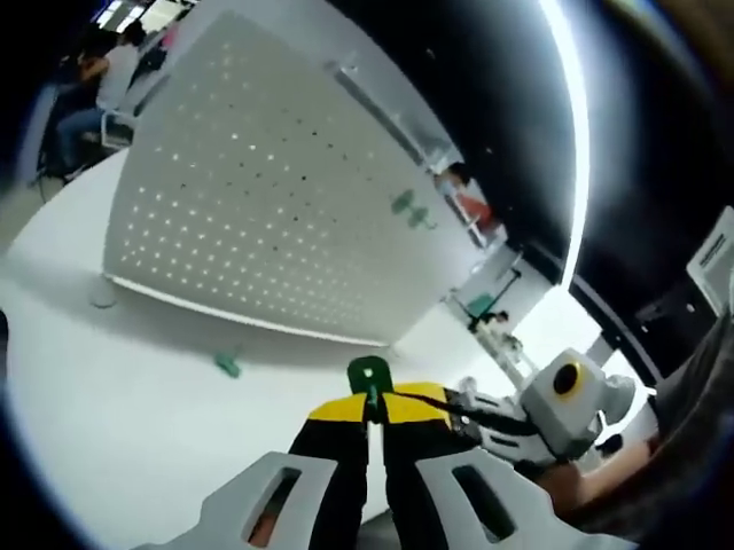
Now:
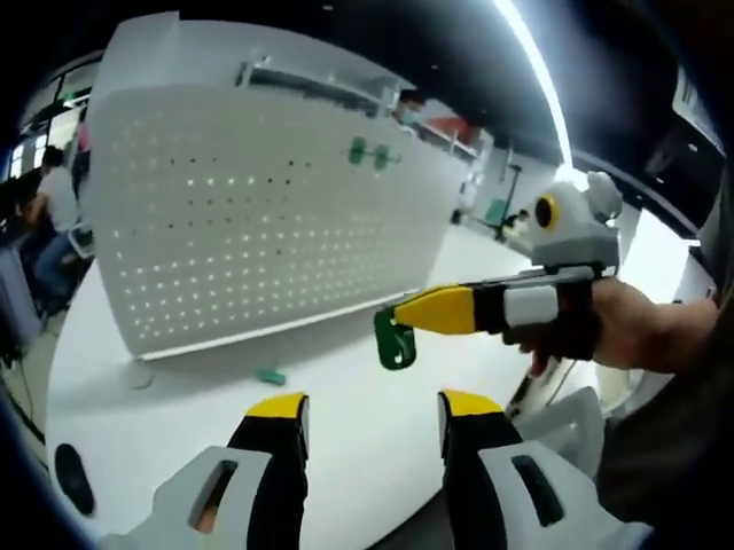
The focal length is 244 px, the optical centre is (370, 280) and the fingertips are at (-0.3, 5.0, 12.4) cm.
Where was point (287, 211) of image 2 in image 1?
[303, 215]
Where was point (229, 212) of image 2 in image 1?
[252, 186]
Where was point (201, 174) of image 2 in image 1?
[248, 135]
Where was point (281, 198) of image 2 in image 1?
[304, 200]
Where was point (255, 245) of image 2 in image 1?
[257, 230]
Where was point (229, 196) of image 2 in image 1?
[260, 171]
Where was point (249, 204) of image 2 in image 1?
[273, 189]
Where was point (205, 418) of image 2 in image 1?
[153, 374]
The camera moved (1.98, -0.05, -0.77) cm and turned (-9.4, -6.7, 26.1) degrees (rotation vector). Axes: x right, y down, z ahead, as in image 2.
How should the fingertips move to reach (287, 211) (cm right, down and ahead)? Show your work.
Match in image 1: (303, 215)
Lens distortion: too large to triangulate
Depth by eye: about 31.4 cm
Right of the camera: about -11.5 cm
Down from the camera: about -9.5 cm
From the fingertips = (right, down, depth) - fingertips = (-11.5, -9.5, 31.4) - (-0.3, 5.0, 12.4) = (-11.2, -14.5, 19.0) cm
Between the fingers? no
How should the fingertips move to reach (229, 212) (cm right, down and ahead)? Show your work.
Match in image 1: (252, 186)
Lens distortion: too large to triangulate
Depth by eye: about 25.9 cm
Right of the camera: about -17.5 cm
Down from the camera: about -8.4 cm
From the fingertips = (right, down, depth) - fingertips = (-17.5, -8.4, 25.9) - (-0.3, 5.0, 12.4) = (-17.2, -13.4, 13.5) cm
Between the fingers? no
